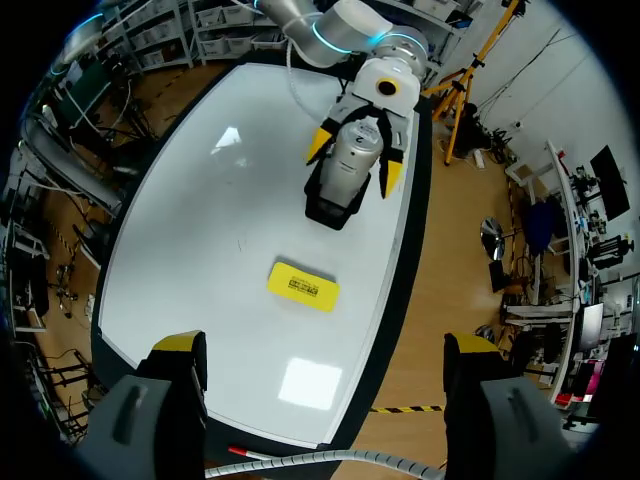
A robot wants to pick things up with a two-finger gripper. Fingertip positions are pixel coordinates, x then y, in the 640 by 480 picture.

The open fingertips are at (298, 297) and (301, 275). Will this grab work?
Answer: No

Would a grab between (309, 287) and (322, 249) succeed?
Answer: No

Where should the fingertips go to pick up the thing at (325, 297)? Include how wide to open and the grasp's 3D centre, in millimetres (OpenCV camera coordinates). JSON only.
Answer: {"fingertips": [[296, 307], [310, 268]], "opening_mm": 68, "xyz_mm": [-36, 70, 338]}

